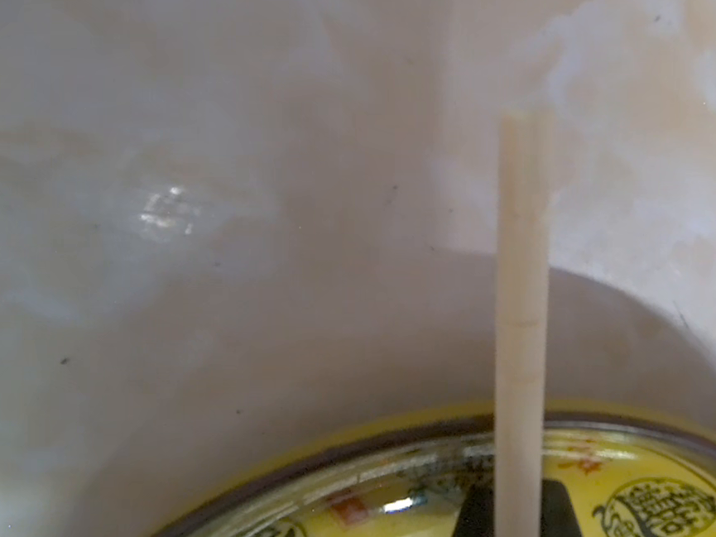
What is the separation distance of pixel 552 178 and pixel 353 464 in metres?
0.051

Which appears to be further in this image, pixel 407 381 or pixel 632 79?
pixel 407 381

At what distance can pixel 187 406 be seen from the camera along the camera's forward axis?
97 mm

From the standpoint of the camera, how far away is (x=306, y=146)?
0.256 feet

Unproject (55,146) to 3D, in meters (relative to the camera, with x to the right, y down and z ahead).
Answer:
(-0.036, -0.015, 0.080)

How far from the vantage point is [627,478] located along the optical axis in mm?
95

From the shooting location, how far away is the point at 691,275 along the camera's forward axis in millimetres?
85

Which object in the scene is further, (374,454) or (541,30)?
(374,454)

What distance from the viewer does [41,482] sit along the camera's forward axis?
0.339 ft

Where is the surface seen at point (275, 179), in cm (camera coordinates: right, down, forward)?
(-1.0, -1.2, 8.0)

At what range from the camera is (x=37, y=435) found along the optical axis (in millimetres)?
99

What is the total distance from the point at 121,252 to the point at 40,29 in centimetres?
2.7

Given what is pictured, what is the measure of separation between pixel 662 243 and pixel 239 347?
0.223 feet

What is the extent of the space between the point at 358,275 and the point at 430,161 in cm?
2.0

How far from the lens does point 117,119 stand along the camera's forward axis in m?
0.078

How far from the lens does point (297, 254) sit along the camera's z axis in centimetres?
8.5
